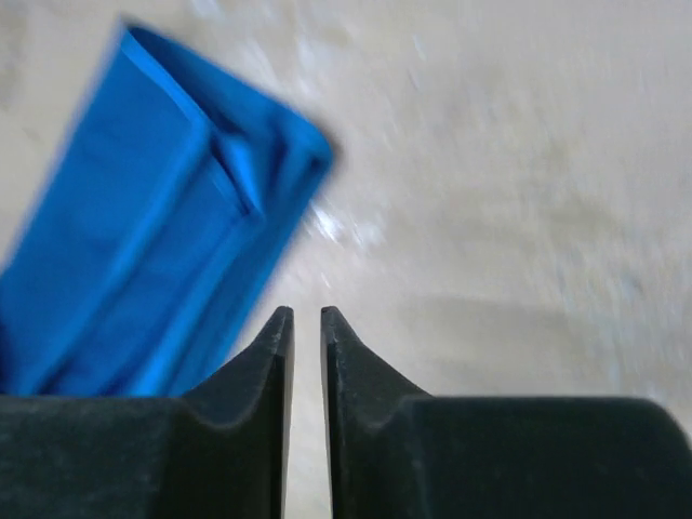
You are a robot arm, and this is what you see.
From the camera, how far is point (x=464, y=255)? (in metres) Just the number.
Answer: 0.191
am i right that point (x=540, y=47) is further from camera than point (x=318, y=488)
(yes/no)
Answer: no
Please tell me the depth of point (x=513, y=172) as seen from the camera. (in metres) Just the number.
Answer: 0.185
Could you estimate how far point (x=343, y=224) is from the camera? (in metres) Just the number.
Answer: 0.209
